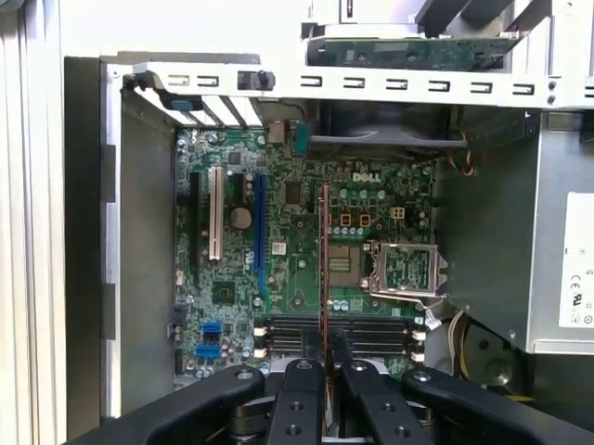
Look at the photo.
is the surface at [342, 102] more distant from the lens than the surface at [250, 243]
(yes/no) no
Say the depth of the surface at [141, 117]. 10.9 inches
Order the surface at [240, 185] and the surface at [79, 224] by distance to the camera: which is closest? the surface at [79, 224]
